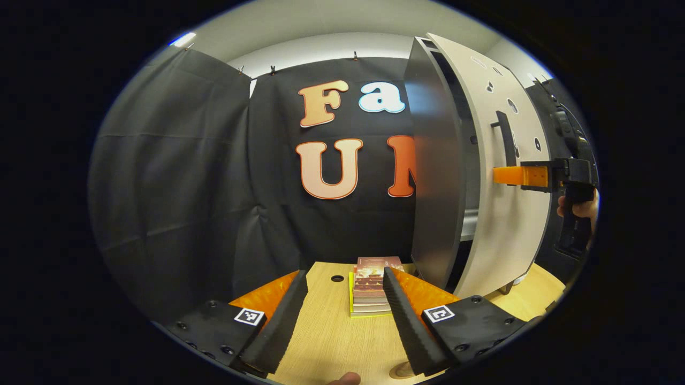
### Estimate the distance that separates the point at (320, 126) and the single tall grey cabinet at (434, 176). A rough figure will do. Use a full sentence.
Between the point at (320, 126) and the single tall grey cabinet at (434, 176), the distance is 63cm.

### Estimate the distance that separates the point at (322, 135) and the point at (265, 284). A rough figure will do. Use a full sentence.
Between the point at (322, 135) and the point at (265, 284), the distance is 96cm.

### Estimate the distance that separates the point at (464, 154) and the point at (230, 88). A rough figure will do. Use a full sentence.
Between the point at (464, 154) and the point at (230, 88), the distance is 108cm.

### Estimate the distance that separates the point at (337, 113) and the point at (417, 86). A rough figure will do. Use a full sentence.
Between the point at (337, 113) and the point at (417, 86), the distance is 47cm.

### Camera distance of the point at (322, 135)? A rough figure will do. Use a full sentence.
Seen from the camera, the point at (322, 135) lies at a depth of 81cm.

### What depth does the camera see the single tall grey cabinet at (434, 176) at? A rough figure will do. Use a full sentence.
In this image, the depth of the single tall grey cabinet at (434, 176) is roughly 43cm.

